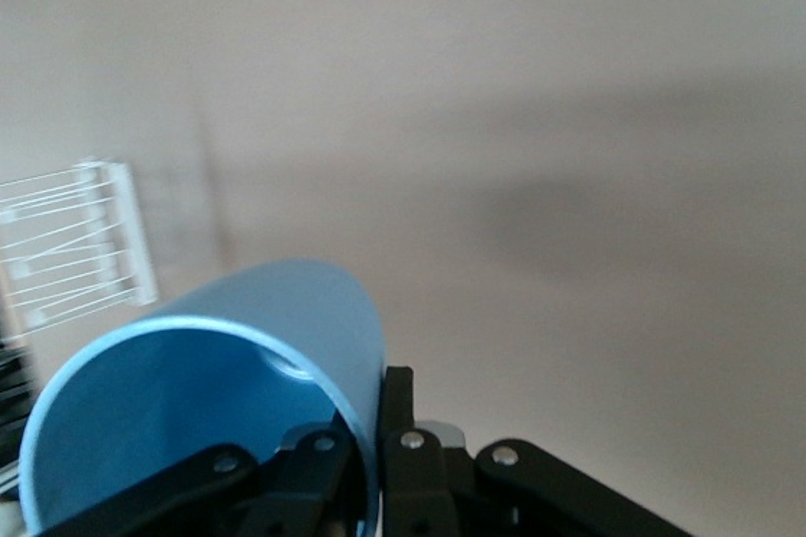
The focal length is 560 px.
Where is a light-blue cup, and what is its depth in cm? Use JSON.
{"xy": [133, 399], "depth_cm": 15.9}
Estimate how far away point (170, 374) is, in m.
0.174
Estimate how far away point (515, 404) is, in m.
0.502
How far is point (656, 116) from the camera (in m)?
0.374
